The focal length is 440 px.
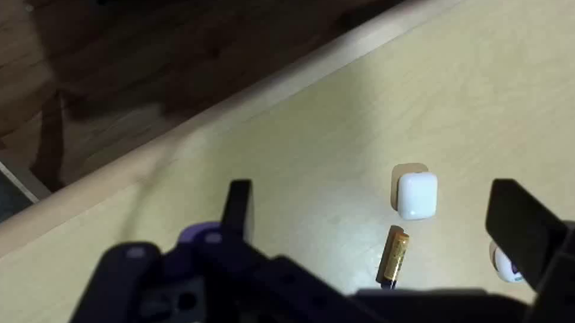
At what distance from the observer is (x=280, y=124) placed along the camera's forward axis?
45.1 centimetres

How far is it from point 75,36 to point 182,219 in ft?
2.951

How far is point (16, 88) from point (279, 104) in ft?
3.253

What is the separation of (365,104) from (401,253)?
0.178 m

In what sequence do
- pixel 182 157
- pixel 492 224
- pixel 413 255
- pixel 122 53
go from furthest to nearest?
pixel 122 53 → pixel 413 255 → pixel 182 157 → pixel 492 224

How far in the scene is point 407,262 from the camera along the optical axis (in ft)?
1.678

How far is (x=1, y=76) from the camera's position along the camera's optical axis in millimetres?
1128

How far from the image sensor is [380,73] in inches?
18.05

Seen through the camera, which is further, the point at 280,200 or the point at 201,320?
the point at 280,200

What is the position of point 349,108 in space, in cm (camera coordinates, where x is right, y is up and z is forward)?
(6.6, 5.7, 46.1)

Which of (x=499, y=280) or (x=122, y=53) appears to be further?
(x=122, y=53)

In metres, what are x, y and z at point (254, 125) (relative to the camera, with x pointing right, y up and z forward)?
(-0.034, 0.037, 0.447)

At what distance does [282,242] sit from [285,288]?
396 mm

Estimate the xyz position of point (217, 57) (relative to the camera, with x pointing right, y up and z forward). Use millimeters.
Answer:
(-196, 290, 1216)

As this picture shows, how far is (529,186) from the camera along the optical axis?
51.9cm

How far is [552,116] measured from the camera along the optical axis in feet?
1.657

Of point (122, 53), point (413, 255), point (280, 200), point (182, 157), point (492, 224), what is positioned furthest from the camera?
point (122, 53)

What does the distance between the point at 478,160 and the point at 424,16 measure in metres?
0.175

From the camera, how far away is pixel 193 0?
1.170 meters

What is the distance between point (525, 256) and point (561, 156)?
45.9 centimetres

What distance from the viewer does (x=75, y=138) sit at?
1190mm

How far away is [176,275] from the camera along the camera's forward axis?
11.1 centimetres

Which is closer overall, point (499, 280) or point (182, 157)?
point (182, 157)
